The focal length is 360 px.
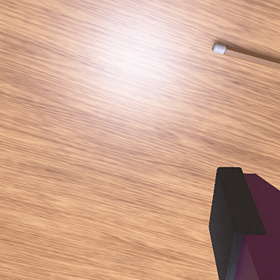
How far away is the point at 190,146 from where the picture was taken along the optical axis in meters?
0.34

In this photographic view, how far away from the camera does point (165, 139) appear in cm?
34.1

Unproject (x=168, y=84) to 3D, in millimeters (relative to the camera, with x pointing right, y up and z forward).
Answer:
(25, 48, 310)

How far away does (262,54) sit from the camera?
29.3 cm

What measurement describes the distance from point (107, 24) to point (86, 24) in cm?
1.7

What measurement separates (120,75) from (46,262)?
26.7 cm

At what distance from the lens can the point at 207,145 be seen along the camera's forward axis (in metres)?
0.34

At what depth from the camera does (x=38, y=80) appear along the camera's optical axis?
1.019ft

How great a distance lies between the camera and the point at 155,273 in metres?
0.45

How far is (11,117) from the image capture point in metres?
0.33

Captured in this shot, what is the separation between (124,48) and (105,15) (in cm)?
3.0

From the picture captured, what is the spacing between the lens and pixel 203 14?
27.7cm

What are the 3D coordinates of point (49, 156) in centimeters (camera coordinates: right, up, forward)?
(-9.0, -1.6, 35.6)
